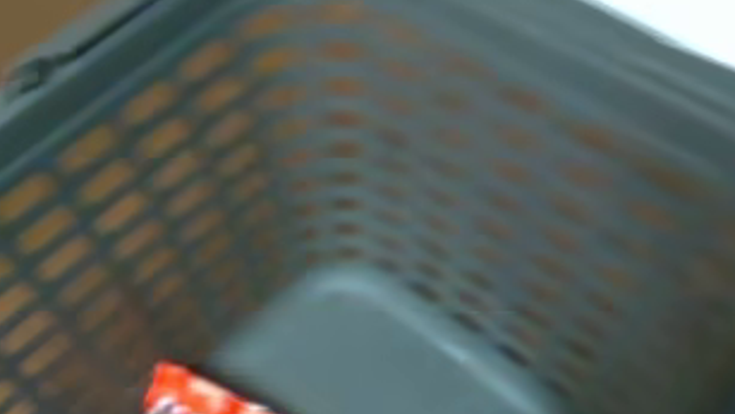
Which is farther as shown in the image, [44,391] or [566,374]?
[566,374]

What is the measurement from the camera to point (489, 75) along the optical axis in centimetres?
35.8

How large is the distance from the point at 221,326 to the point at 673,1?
0.382m

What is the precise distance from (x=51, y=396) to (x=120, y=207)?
11.4 centimetres

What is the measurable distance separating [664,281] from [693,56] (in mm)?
96

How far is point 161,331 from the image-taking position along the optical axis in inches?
17.57

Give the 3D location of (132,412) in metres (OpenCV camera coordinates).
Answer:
(-0.145, 0.127, 0.461)

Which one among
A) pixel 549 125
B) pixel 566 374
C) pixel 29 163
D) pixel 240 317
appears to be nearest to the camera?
pixel 29 163

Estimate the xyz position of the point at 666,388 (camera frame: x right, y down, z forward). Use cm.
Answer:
(13.5, 8.3, 35.7)

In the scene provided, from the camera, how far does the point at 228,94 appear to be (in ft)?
1.320

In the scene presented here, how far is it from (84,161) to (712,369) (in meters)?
0.279

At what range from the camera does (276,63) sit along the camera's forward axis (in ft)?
1.349

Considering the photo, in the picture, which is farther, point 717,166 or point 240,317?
point 240,317

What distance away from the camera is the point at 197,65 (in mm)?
378

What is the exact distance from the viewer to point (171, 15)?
0.352 m

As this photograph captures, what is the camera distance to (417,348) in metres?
0.507

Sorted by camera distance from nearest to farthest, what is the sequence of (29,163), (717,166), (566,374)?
1. (717,166)
2. (29,163)
3. (566,374)

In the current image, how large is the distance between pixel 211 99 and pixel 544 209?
0.173 meters

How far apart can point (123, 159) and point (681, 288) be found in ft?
0.840

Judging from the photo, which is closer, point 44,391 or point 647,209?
point 647,209

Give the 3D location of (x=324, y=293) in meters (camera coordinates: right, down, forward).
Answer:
(-0.031, 0.060, 0.533)

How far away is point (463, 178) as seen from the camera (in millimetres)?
415

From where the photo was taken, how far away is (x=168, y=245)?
418 mm
